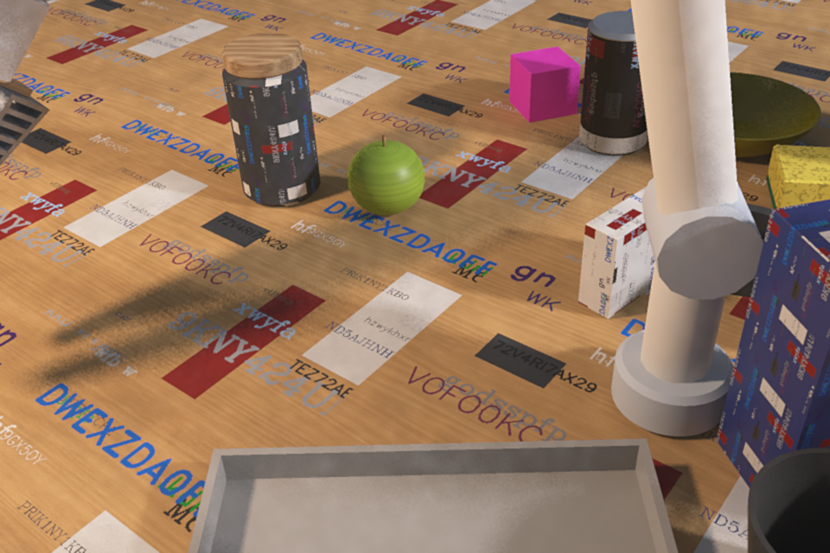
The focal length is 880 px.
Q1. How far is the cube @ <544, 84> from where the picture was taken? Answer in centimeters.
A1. 89.2

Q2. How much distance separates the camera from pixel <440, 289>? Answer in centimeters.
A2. 69.2

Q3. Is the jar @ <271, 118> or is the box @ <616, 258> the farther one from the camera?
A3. jar

